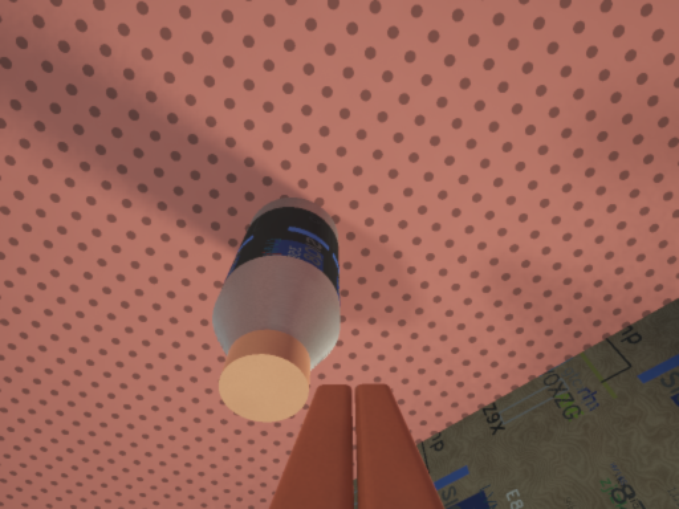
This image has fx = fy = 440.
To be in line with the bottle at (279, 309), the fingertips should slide 26 mm to the left.
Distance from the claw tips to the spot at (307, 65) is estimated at 170 mm.
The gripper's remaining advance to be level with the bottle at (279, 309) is 59 mm.
